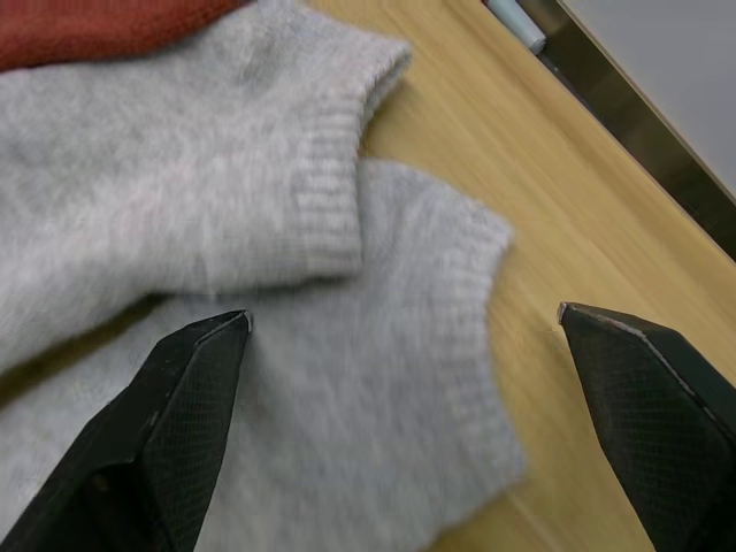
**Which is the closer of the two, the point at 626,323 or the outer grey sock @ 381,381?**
point at 626,323

